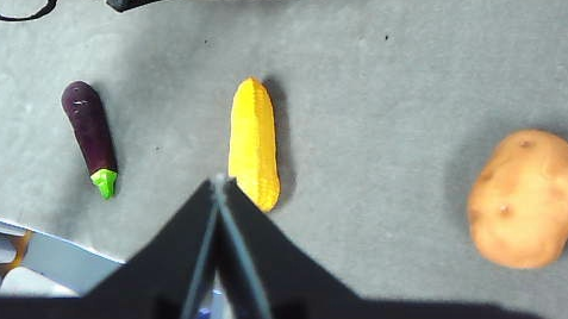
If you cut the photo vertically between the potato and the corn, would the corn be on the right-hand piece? No.
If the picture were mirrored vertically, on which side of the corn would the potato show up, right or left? Right.
